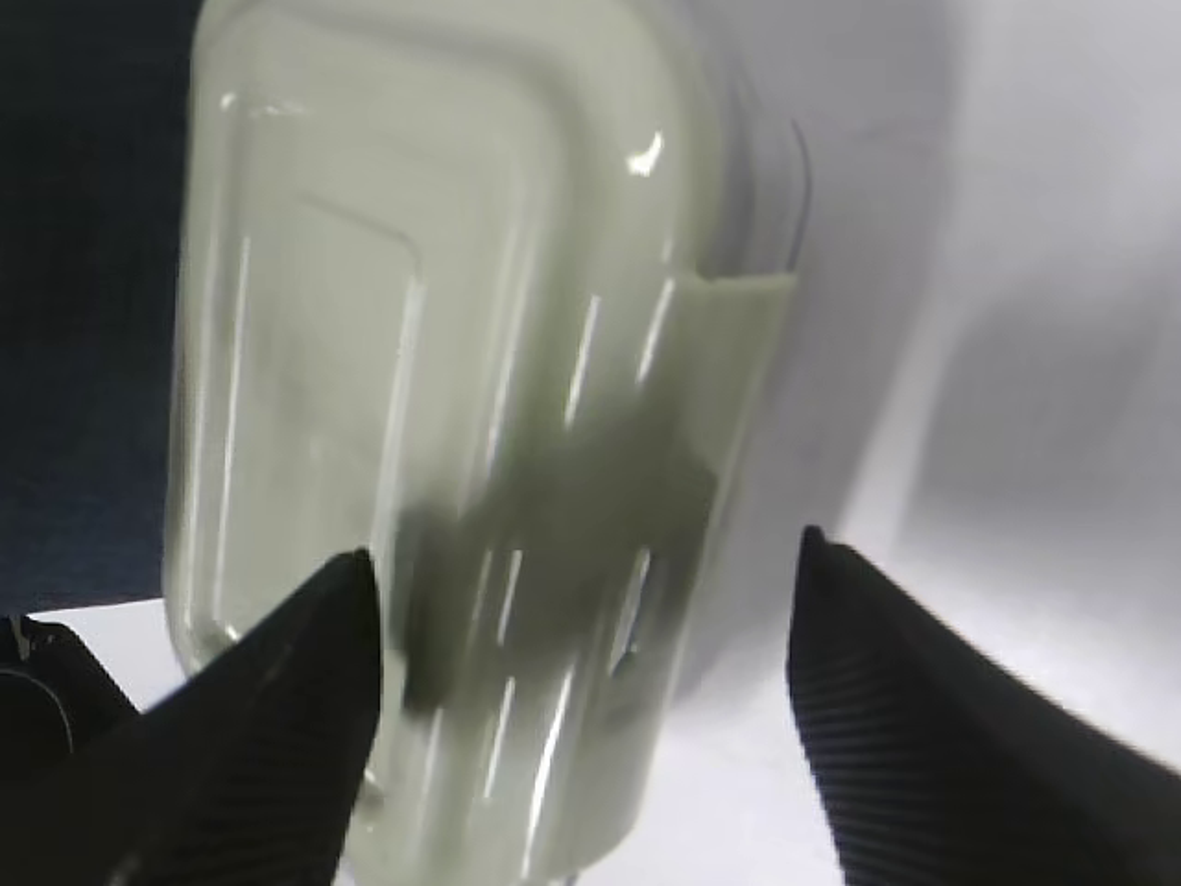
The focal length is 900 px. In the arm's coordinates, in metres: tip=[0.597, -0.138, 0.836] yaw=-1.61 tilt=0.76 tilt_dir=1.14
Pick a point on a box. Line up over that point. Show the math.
Box: pixel (464, 371)
Spot straight below the gripper: (775, 515)
Gap right in the picture ≈ -0.012 m
Gap up in the picture ≈ 0.031 m
Picture right, in the arm's axes = (cos(yaw), sin(yaw)) = (cos(-1.61), sin(-1.61)) = (-0.039, -0.999)
Picture up, in the arm's axes = (-sin(yaw), cos(yaw)) = (0.999, -0.039)
Move = gap right * picture right + gap up * picture up = -0.012 * (-0.039, -0.999) + 0.031 * (0.999, -0.039) = (0.031, 0.011) m
Target = tip + move = (0.597, -0.138) + (0.031, 0.011) = (0.628, -0.127) m
Distance to move = sqrt(0.031^2 + 0.011^2) = 0.033 m
Lined up before moving (within 0.02 m)? 0.033 >= 0.02, so no
